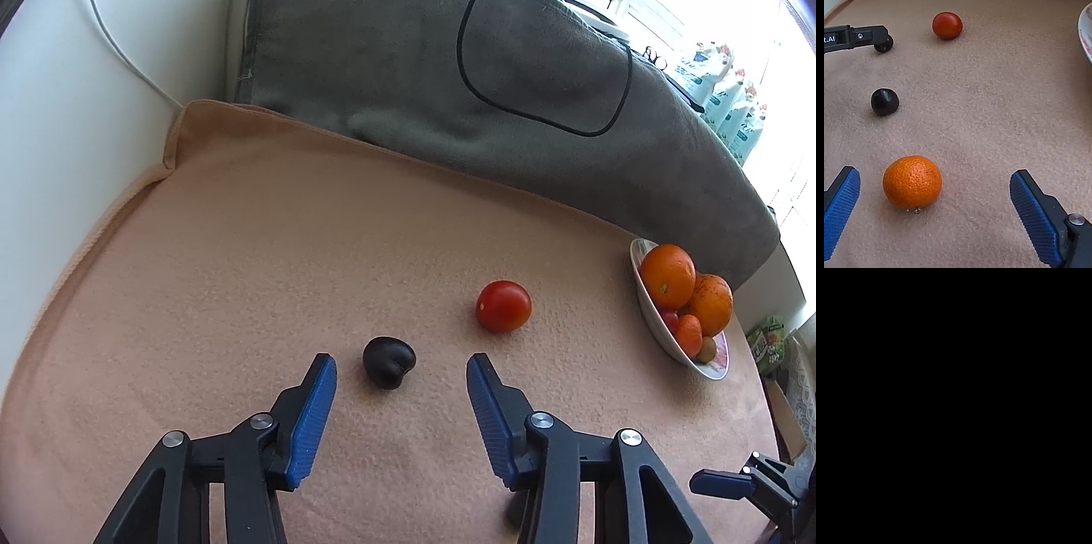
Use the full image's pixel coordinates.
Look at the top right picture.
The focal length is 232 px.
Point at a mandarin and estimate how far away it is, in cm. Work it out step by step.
Position in the image: (912, 182)
Edges: (885, 195), (939, 170)
Apparent size = sqrt((939 - 885)**2 + (195 - 170)**2) = 60 px
Real size ~ 3.6 cm
Depth = focal length * real size / apparent size = 232 * 3.6 / 60 = 13.9 cm
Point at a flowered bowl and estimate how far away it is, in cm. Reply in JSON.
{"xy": [1087, 31], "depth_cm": 16.5}
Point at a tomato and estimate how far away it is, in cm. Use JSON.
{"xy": [947, 25], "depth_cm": 23.6}
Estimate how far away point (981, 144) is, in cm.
16.2
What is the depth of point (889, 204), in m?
0.151
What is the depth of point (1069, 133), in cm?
14.6
